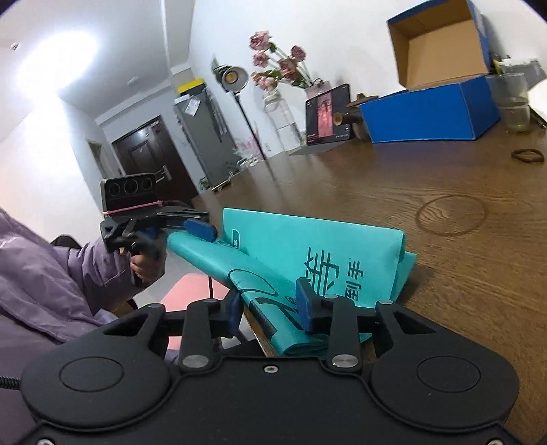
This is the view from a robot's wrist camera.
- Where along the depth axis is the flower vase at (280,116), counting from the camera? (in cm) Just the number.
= 106.8
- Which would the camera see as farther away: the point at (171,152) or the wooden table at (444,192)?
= point at (171,152)
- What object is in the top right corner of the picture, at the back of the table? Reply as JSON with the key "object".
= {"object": "open box"}
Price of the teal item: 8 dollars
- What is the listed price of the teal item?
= 8 dollars
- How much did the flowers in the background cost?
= The photo can't show what they cost.
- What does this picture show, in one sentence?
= A black gripper is close to a teal item with dark writing on a wooden table, with flowers, a box and another robotic device in the background.
